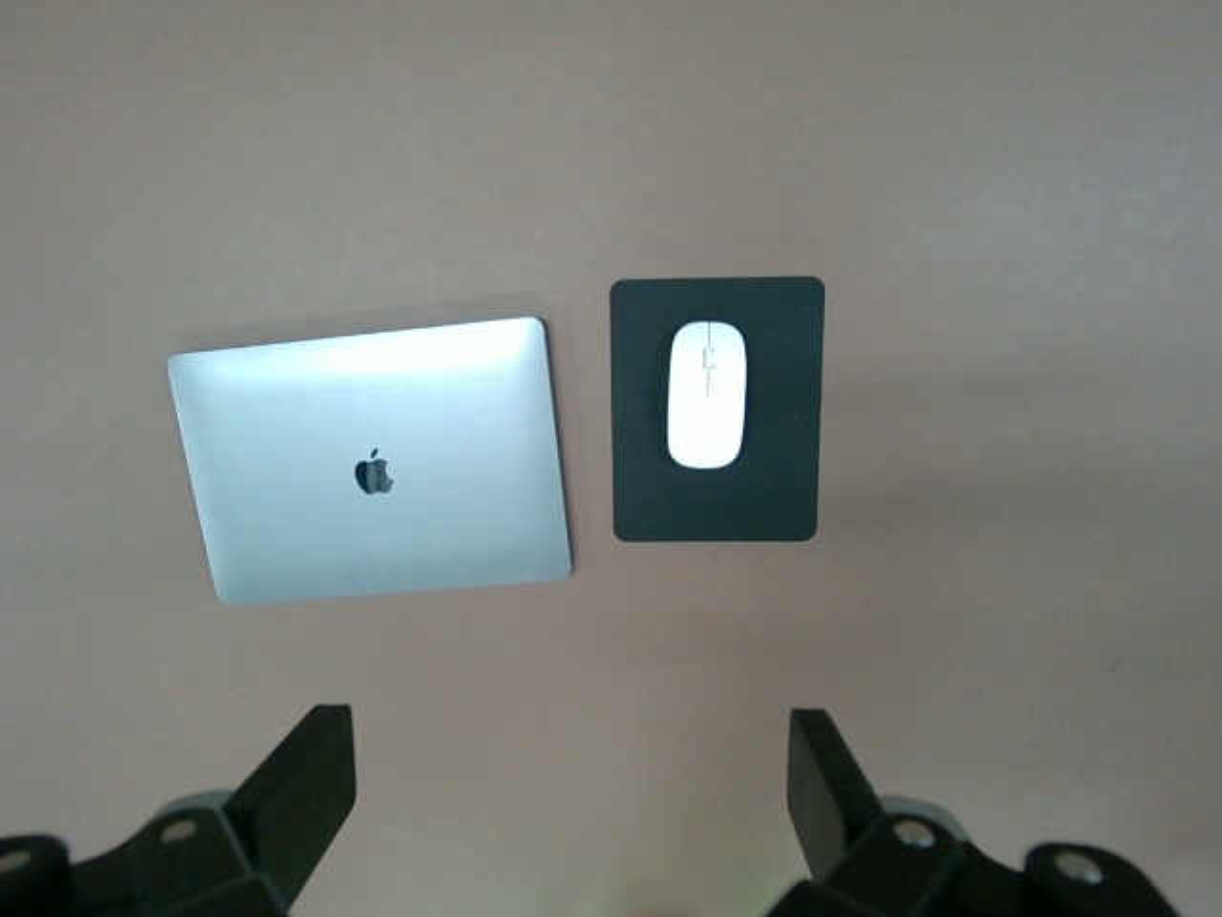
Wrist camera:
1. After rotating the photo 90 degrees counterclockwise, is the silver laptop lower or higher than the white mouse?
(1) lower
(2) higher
1
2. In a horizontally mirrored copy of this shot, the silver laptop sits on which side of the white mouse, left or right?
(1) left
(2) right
2
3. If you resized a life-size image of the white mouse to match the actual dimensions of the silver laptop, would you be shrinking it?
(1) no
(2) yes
1
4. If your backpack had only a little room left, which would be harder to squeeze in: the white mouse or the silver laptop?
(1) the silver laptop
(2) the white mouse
1
